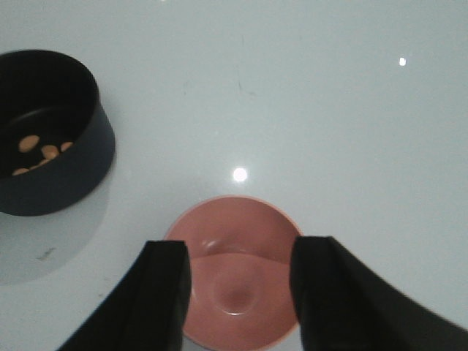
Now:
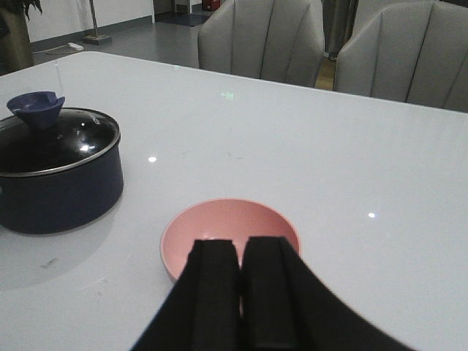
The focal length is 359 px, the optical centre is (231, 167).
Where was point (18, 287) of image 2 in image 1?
[18, 286]
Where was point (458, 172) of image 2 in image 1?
out of view
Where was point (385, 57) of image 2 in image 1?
out of view
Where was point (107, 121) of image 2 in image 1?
[83, 74]
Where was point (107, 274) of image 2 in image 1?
[107, 269]
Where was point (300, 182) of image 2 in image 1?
[322, 133]
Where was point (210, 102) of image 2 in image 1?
out of view
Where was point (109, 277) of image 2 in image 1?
[109, 273]
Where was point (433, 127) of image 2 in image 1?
out of view
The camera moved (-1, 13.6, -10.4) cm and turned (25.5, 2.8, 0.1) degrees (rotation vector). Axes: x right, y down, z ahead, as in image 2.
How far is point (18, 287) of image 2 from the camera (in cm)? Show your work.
Same point in image 1: (18, 286)
Lens distortion: small
Corrected for the turn = (18, 286) rotated by (-25.5, -2.8, -0.1) degrees = (-81, 523)
Disparity in y = 523 − 287 = 236 px
Pixels from centre = 523 − 167 = 356 px
Depth = (focal length × move down − pixels from centre × move ahead) / disparity = (359 × 13.6 − 356 × (-10.4)) / 236 = (4882.4 − (-3702.4)) / 236 = 8584.8 / 236 = 36.4 cm
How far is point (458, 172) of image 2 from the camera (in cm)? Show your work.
Same point in image 1: out of view, so can't triangulate
Depth ≈ 57.3 cm
